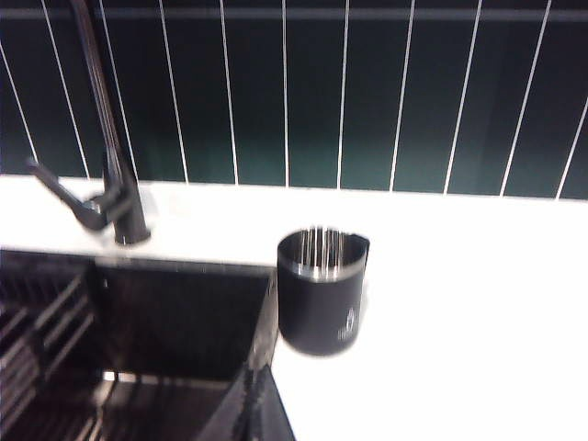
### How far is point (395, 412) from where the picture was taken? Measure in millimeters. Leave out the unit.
360

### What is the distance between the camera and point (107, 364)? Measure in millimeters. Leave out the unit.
624

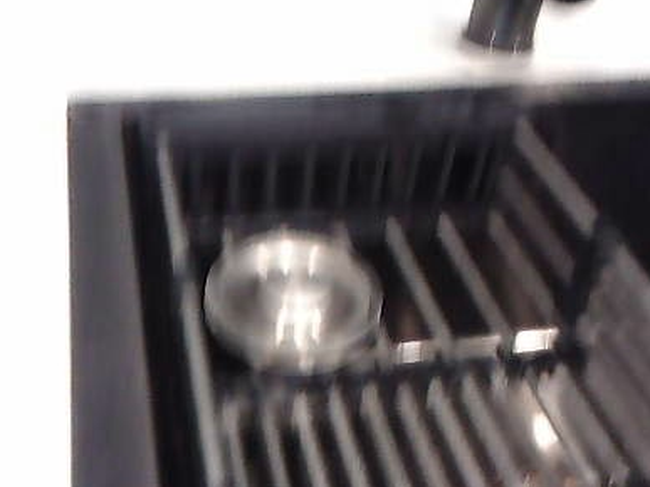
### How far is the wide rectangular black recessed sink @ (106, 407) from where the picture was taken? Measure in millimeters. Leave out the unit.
239

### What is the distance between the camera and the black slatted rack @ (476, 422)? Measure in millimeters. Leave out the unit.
341

